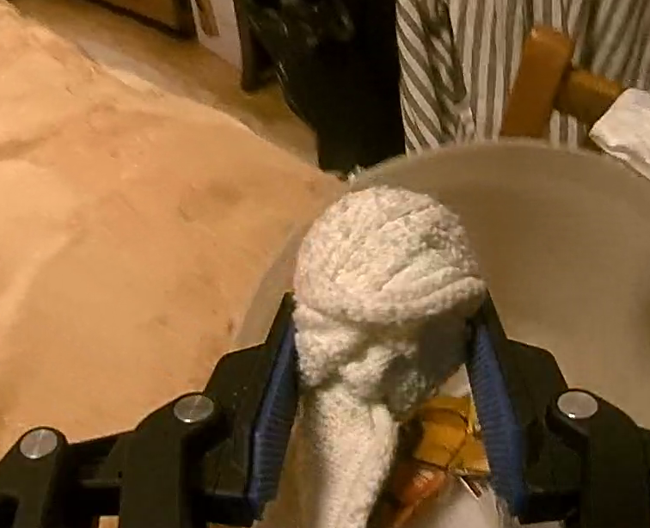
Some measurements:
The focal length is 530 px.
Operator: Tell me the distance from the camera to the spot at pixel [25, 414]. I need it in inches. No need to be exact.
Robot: It's 8 inches away.
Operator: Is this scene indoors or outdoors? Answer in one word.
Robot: Indoors
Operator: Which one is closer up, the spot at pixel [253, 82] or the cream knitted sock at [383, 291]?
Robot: I'd say the cream knitted sock at [383, 291].
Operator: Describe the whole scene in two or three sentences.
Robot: Two black gripper fingers with blue pads pinch a bunched, off-white textured cloth above a light-coloured round container that has shiny golden and orange-brown items in it. A tan, slightly wrinkled surface fills the left side. Behind are a black plastic bag, grey-and-white striped fabric and part of a wooden piece of furniture.
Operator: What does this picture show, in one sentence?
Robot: A gripper with blue-padded black fingers holds a bunched-up, cream textured cloth item over a pale round bin with some wrappers inside.
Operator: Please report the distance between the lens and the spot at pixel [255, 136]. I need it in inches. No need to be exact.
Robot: Maybe 12 inches.
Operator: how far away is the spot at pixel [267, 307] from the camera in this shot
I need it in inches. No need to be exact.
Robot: I'd say 8 inches.
